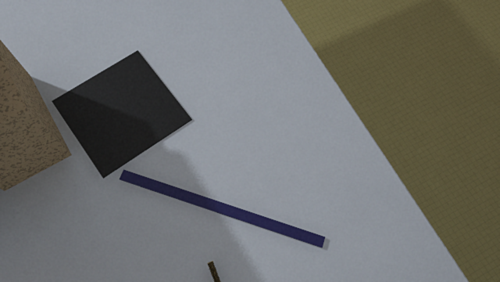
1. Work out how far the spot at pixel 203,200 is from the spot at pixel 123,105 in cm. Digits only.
13.1
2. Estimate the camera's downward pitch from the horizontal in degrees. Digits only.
67
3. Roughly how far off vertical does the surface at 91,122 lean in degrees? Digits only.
90
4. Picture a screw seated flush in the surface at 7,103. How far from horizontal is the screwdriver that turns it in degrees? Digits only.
90
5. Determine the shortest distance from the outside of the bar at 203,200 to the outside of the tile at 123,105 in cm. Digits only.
0.5
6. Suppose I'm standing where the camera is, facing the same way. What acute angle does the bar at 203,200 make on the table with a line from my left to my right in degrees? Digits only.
19
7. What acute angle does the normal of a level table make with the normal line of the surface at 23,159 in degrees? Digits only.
90
